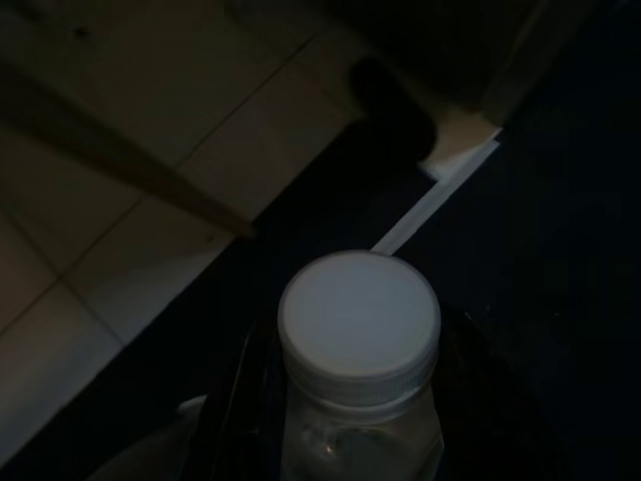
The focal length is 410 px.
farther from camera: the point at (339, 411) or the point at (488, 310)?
point at (488, 310)
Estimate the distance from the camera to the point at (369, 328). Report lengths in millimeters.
82
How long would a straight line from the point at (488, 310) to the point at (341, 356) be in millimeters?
601
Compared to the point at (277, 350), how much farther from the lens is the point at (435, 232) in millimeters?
565
